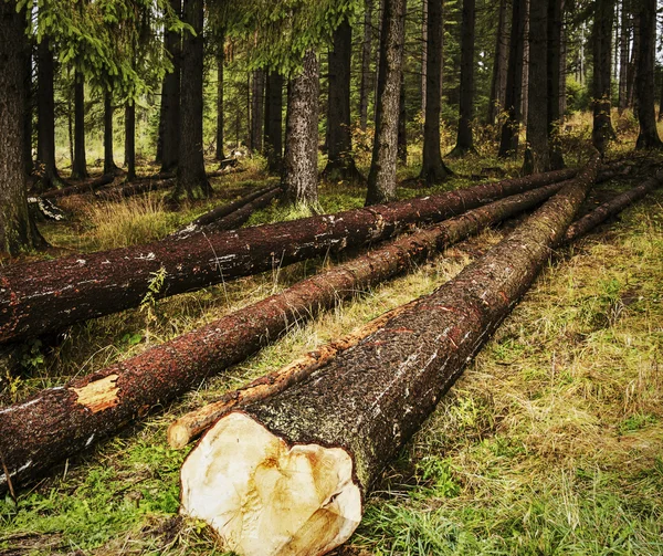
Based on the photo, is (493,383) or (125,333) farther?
(125,333)

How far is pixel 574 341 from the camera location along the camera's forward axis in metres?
4.02

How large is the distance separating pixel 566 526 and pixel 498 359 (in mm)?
1902

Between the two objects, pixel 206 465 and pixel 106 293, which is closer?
pixel 206 465

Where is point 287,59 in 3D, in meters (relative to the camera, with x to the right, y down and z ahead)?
(-0.68, -3.39, 6.91)

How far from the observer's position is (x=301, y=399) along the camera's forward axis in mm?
2363

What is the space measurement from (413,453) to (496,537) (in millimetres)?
769

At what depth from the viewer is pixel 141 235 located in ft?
25.5

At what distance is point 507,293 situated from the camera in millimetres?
4195

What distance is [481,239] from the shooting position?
705 cm

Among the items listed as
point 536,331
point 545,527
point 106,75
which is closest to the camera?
point 545,527

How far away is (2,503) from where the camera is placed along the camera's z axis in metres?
2.46

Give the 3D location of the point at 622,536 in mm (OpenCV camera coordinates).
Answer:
(1301, 1155, 1990)

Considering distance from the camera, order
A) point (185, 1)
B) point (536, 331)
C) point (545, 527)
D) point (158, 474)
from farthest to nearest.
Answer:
1. point (185, 1)
2. point (536, 331)
3. point (158, 474)
4. point (545, 527)

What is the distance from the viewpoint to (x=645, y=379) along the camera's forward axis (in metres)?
3.19

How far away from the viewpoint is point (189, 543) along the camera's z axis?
6.93 ft

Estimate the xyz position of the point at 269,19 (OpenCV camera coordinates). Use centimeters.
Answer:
(-98, -405, 698)

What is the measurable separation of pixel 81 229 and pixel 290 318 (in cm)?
703

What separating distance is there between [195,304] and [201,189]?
7429 mm

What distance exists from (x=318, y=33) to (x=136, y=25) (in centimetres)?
257

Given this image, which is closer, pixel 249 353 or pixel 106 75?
pixel 249 353

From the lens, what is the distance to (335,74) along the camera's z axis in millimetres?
12750

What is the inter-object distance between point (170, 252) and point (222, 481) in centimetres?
286
